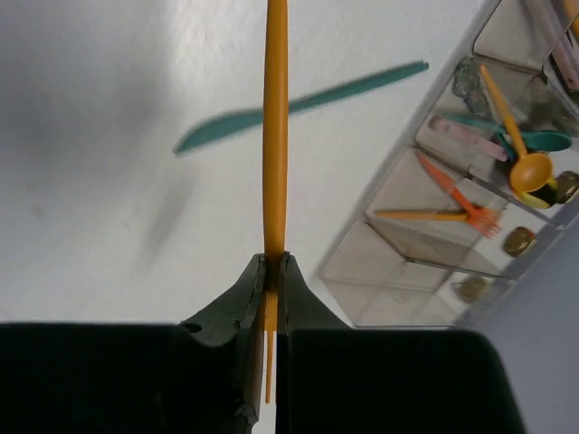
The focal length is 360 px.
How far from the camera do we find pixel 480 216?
1.319 ft

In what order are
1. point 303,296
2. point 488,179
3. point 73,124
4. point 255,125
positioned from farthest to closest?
point 488,179, point 255,125, point 73,124, point 303,296

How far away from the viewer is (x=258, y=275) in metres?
0.114

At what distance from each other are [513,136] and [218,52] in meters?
0.272

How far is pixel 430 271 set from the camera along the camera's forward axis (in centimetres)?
44.6

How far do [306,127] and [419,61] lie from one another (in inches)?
3.84

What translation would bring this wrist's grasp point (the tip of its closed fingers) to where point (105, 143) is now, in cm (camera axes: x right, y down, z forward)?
(-9.5, -6.0, 4.4)

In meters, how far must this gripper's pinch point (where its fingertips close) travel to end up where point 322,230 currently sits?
0.167

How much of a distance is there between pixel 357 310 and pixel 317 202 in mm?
120

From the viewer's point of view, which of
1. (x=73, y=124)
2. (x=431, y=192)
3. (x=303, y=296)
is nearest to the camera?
(x=303, y=296)

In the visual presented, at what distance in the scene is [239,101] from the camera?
0.214 meters

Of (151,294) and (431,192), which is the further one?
(431,192)

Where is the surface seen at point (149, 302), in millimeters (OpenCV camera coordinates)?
(-108, 61, 271)

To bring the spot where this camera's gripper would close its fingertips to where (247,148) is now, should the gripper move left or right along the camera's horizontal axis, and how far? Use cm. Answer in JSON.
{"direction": "left", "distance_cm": 2.2}

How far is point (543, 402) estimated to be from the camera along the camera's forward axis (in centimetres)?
49.4

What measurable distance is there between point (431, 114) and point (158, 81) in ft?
0.695

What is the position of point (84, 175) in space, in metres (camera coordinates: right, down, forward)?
(-0.116, -0.026, 0.198)

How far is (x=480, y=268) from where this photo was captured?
1.403ft

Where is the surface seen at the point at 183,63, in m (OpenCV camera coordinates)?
(-0.057, -0.085, 0.188)

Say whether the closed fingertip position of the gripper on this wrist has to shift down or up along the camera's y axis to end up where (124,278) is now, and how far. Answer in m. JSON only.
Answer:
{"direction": "down", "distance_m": 0.023}

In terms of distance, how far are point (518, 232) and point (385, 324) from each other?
21.4 cm

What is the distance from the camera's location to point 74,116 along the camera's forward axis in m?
0.180

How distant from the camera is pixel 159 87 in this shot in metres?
0.189

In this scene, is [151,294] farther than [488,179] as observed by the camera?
No

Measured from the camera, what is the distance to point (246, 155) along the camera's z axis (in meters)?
0.236

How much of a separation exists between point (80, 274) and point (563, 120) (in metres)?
0.425

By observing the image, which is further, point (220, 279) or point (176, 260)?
point (220, 279)
